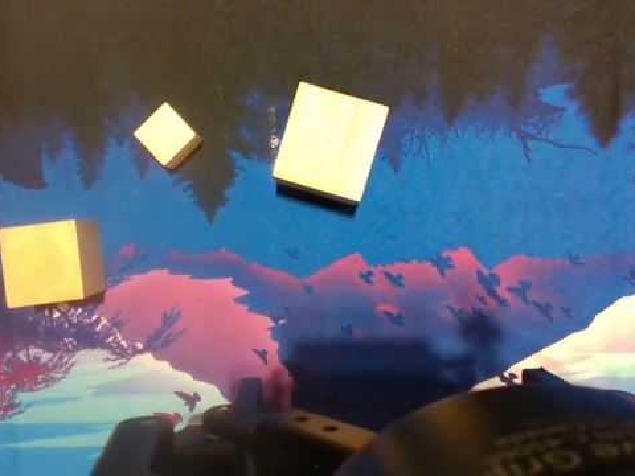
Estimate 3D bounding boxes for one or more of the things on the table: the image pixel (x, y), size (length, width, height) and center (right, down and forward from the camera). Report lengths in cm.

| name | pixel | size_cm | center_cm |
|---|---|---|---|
| yellow wooden block | [166, 134] | [3.3, 3.1, 3.2] | [-10.0, -6.7, 40.4] |

